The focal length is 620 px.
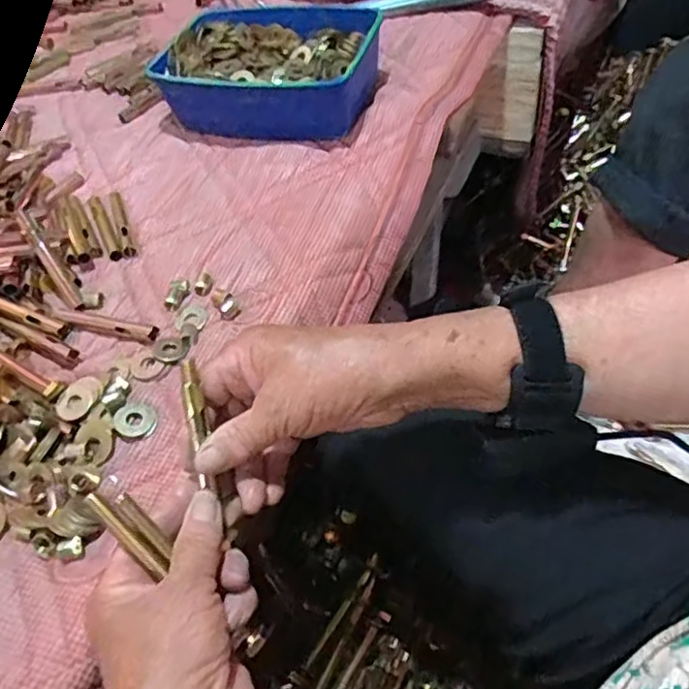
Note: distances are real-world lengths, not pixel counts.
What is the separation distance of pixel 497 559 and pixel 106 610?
0.753ft

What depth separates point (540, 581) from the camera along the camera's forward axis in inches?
14.92

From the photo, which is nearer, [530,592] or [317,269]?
[530,592]

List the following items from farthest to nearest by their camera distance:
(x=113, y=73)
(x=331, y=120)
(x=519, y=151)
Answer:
(x=519, y=151), (x=113, y=73), (x=331, y=120)

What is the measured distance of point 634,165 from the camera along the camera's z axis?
0.679 meters

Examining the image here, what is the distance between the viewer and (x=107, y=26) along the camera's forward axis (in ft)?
2.562

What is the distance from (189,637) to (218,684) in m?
0.023

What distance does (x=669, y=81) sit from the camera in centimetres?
63.6

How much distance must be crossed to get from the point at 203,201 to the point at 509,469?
13.38 inches

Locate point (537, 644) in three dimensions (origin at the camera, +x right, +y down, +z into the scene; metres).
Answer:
(0.120, 0.187, 0.388)

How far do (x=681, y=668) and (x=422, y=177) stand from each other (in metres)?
0.407

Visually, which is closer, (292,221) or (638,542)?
(638,542)

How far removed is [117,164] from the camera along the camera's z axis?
0.598 metres

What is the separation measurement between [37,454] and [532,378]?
29.9 centimetres

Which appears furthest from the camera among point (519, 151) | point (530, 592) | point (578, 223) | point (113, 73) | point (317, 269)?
point (578, 223)

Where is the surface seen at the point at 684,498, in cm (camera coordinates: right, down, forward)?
(21.9, 9.9, 40.0)

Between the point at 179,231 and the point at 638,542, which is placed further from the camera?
the point at 179,231

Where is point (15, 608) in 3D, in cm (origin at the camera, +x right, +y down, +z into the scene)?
(-18.0, 14.4, 34.2)

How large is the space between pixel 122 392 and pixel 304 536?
23.5 cm

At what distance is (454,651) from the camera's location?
523 mm

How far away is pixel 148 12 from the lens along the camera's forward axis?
799 mm

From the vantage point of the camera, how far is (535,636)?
0.387 meters

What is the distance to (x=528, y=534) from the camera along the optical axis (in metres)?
0.378
